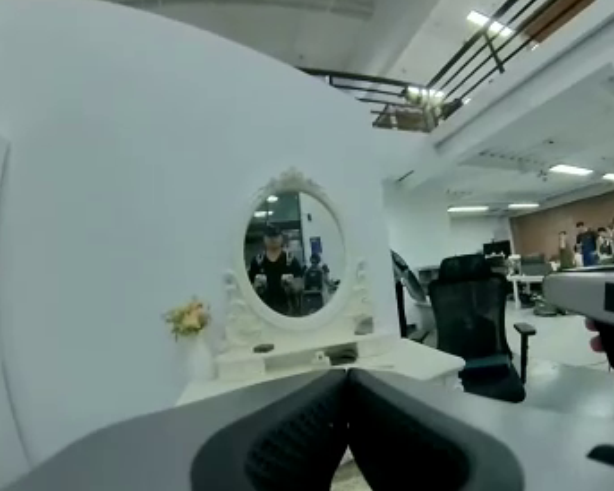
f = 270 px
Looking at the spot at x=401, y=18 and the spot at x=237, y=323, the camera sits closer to the spot at x=237, y=323.
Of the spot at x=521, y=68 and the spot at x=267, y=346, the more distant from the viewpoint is the spot at x=521, y=68.
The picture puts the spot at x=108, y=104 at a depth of 116 cm.
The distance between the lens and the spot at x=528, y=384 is 172 cm.
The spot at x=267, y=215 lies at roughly 127 cm from the camera.
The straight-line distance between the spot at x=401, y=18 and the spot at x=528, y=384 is 588 cm.
